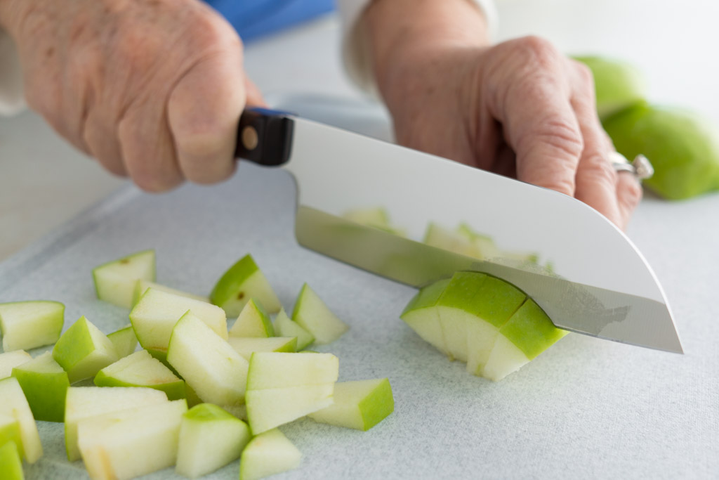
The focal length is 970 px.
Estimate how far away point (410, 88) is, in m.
0.461
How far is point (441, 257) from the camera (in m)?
0.360
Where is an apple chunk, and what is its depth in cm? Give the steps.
Position in the image: (207, 362)
Edge pixels: (176, 325), (240, 402)
Size in pixels = √((240 - 176)² + (402 - 325)²) = 100 px
Real size ≈ 3.3 cm
Depth = focal length · real size / size in pixels = 970 · 3.3 / 100 = 32.0 cm
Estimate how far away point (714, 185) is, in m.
0.472
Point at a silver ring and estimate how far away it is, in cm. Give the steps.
Position in the image: (632, 167)
Edge pixels: (609, 158), (654, 172)
Size in pixels = √((654 - 609)² + (172 - 158)²) = 47 px
Real size ≈ 1.9 cm
Depth = focal length · real size / size in pixels = 970 · 1.9 / 47 = 39.2 cm
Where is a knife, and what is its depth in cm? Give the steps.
Position in the image: (469, 199)
Edge pixels: (239, 138), (670, 310)
Size in pixels = √((670 - 239)² + (310 - 138)²) = 464 px
Real size ≈ 17.0 cm
Depth = focal length · real size / size in pixels = 970 · 17.0 / 464 = 35.5 cm
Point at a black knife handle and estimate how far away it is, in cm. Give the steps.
Position in the image: (265, 137)
Edge pixels: (239, 117), (289, 156)
Size in pixels = √((289 - 239)² + (156 - 117)²) = 63 px
Real size ≈ 2.6 cm
Depth = focal length · real size / size in pixels = 970 · 2.6 / 63 = 40.0 cm
